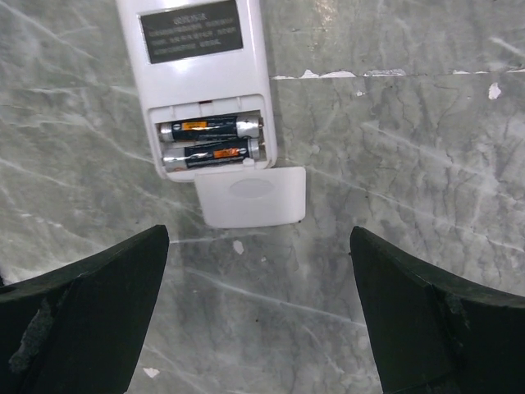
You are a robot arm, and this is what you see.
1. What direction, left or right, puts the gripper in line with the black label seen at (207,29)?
left
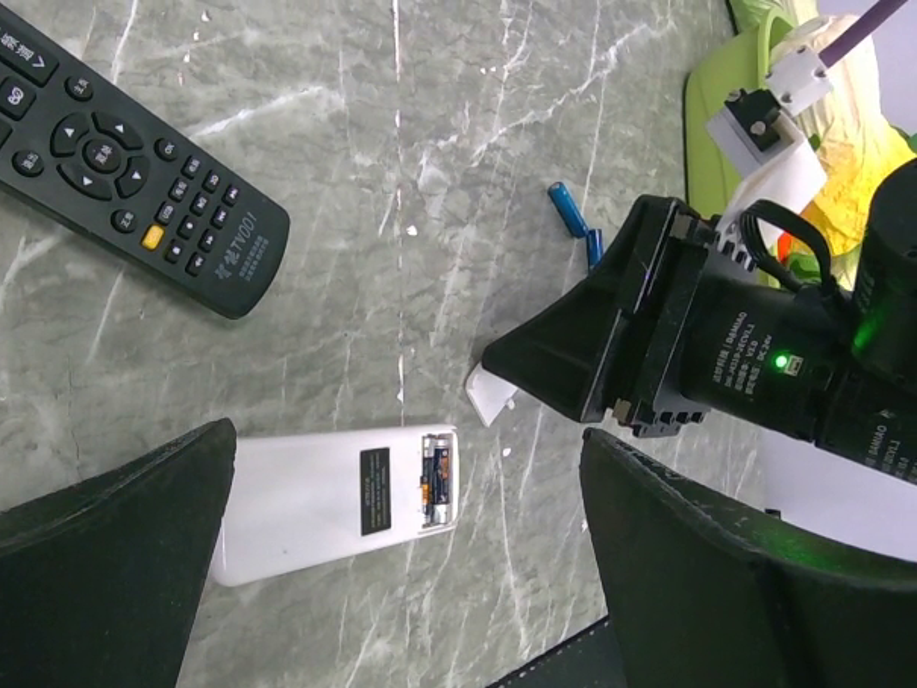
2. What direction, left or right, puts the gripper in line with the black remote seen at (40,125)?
left
